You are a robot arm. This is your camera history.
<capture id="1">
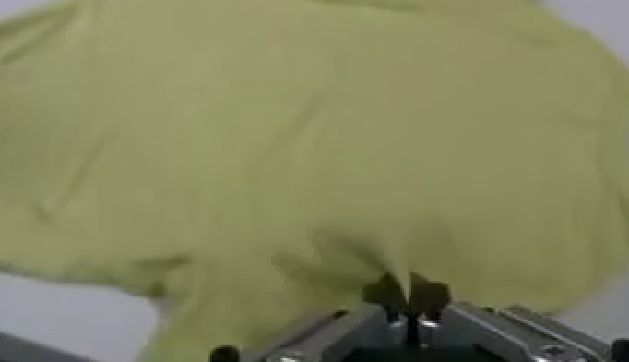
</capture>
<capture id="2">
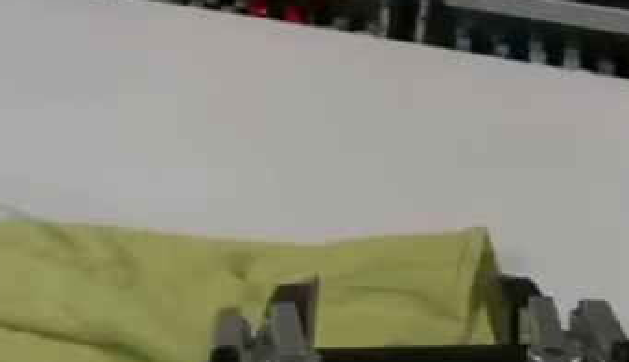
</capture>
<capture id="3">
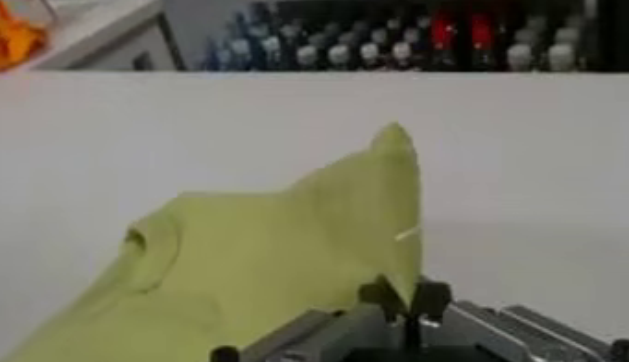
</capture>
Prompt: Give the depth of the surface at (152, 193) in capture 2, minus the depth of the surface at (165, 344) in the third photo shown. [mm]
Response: 60

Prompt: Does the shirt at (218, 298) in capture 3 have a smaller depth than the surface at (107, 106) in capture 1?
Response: yes

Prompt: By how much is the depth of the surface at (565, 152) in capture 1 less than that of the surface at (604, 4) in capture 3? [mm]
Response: 411

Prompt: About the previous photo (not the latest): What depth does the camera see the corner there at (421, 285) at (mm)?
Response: 317

